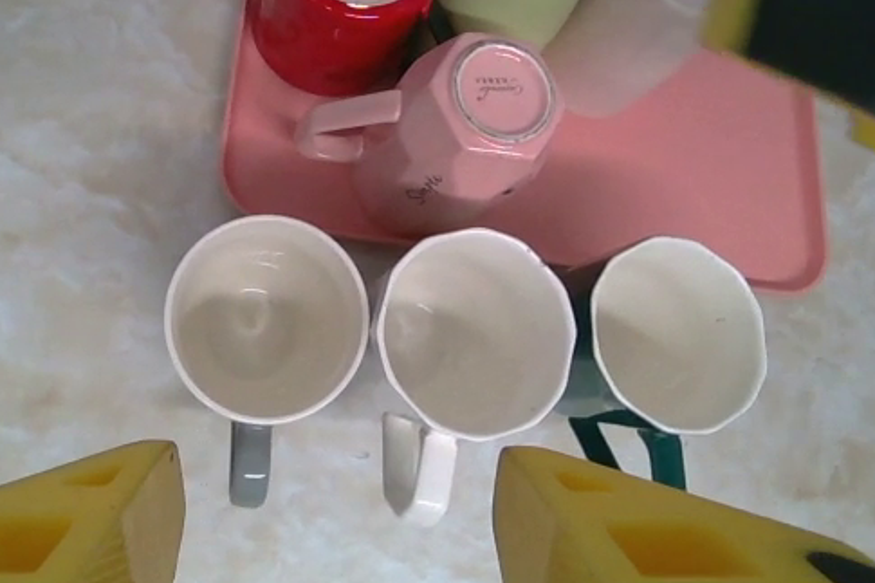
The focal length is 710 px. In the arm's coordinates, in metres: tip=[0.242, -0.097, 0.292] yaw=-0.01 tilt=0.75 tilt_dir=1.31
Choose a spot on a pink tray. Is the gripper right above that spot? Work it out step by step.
Pink tray: at (708, 195)
Going straight down, the gripper lands at: (224, 434)
Error right in the image ≈ 0.301 m
Error up in the image ≈ 0.143 m
Image right, in the arm's axes = (cos(yaw), sin(yaw)) = (cos(-0.01), sin(-0.01)) = (1.000, -0.010)
Image up, in the arm's axes = (-sin(yaw), cos(yaw)) = (0.010, 1.000)
Move = error right × image right + error up × image up = 0.301 × (1.000, -0.010) + 0.143 × (0.010, 1.000) = (0.302, 0.140) m
New position = tip + move = (0.242, -0.097) + (0.302, 0.140) = (0.544, 0.043) m
Length of the move = √(0.302² + 0.140²) = 0.333 m
Lined up (within 0.02 m)? 0.333 ≥ 0.02, so no
